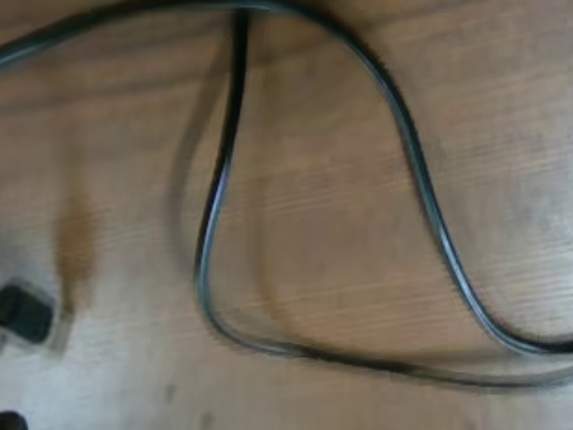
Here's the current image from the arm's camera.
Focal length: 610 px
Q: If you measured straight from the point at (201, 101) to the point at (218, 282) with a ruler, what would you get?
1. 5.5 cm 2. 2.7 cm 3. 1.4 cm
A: 1
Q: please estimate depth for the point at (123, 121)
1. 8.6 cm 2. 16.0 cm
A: 2
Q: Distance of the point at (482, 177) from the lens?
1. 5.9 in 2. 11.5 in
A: 1
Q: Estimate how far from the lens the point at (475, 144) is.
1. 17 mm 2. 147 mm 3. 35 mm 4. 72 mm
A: 2
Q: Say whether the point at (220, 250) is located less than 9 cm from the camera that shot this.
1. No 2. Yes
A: 1
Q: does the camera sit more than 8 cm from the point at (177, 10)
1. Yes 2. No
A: 1
